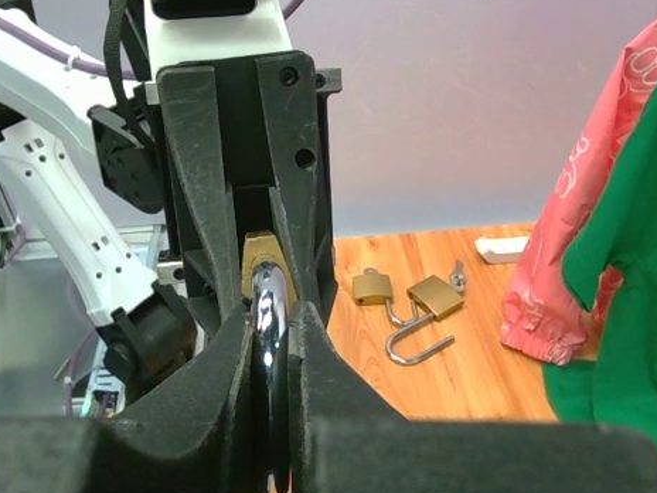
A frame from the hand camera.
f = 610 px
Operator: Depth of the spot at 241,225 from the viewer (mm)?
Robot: 235mm.
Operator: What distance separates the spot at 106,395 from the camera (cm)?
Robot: 67.0cm.
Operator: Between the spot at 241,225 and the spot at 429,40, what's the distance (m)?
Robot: 0.605m.
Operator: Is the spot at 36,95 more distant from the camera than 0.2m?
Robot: Yes.
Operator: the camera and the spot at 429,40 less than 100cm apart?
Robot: Yes.
